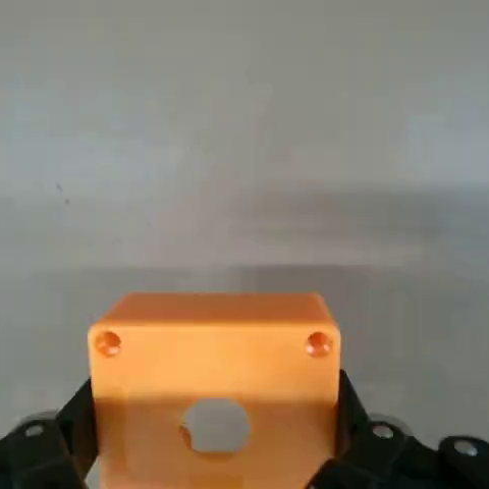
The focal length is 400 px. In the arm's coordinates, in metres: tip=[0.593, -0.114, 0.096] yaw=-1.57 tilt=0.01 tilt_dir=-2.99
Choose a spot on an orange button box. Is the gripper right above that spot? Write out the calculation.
Orange button box: at (151, 361)
Where the gripper would land: (233, 308)
Gap right in the picture ≈ -0.019 m
Gap up in the picture ≈ 0.022 m (measured parallel to the ground, though from here the point appears below the landing spot)
Picture right, in the arm's axes = (cos(yaw), sin(yaw)) = (cos(-1.57), sin(-1.57)) = (0.001, -1.000)
Picture up, in the arm's axes = (-sin(yaw), cos(yaw)) = (1.000, 0.001)
Move = gap right × picture right + gap up × picture up = -0.019 × (0.001, -1.000) + 0.022 × (1.000, 0.001) = (0.022, 0.019) m
Goal = tip + move = (0.593, -0.114) + (0.022, 0.019) = (0.615, -0.095) m
Distance to move = √(0.022² + 0.019²) = 0.029 m
Lined up (within 0.02 m)? 0.029 ≥ 0.02, so no
